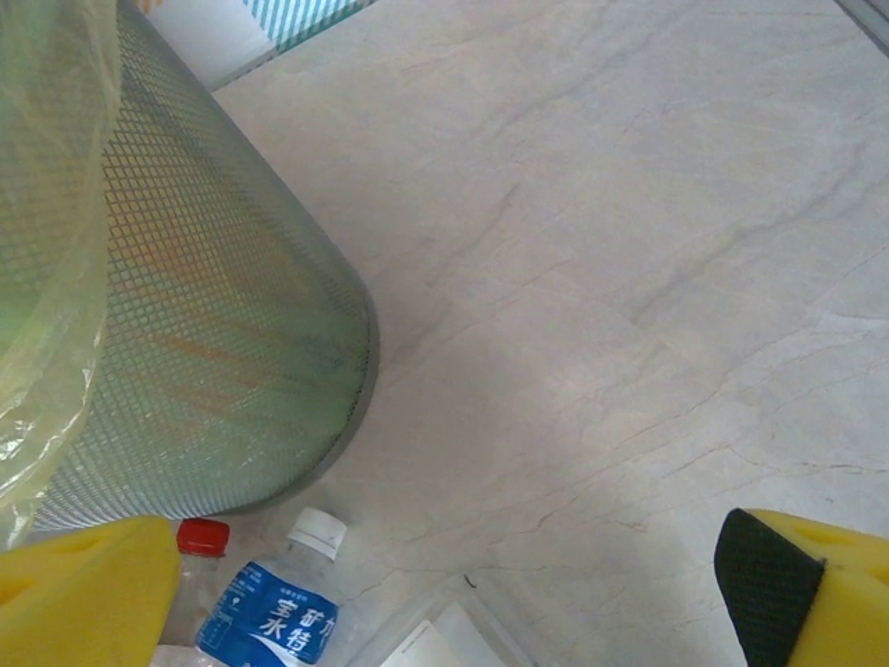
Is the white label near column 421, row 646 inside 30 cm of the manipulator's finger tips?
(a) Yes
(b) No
(a)

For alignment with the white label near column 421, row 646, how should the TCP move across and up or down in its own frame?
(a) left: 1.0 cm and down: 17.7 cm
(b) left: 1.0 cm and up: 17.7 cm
(a)

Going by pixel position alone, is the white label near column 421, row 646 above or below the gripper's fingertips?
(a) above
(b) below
(b)

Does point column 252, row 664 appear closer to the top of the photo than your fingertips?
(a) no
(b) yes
(a)

